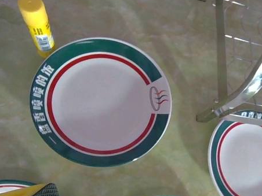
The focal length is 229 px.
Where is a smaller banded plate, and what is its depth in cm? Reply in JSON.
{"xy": [253, 166], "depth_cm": 39.5}
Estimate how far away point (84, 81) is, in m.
0.35
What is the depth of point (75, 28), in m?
0.37
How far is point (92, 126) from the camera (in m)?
0.33
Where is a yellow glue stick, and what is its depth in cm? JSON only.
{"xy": [36, 21], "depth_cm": 26.7}
